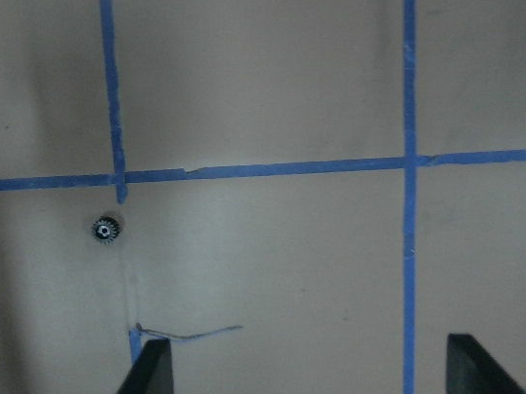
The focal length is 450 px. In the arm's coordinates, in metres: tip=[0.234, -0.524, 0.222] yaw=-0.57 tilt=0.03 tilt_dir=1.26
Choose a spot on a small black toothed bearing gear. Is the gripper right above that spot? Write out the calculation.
Small black toothed bearing gear: pixel (105, 230)
Spot straight below the gripper: (289, 227)
Gap right in the image ~ -0.158 m
Gap up in the image ~ 0.002 m
Image right, in the arm's axes = (cos(yaw), sin(yaw)) = (cos(-0.57), sin(-0.57)) = (0.842, -0.540)
Image up, in the arm's axes = (-sin(yaw), cos(yaw)) = (0.540, 0.842)
Move = gap right * image right + gap up * image up = -0.158 * (0.842, -0.540) + 0.002 * (0.540, 0.842) = (-0.132, 0.087) m
Target = tip + move = (0.234, -0.524) + (-0.132, 0.087) = (0.102, -0.437) m
Length of the move = sqrt((-0.132)**2 + 0.087**2) = 0.158 m
Lined up (within 0.02 m)? 0.158 >= 0.02, so no
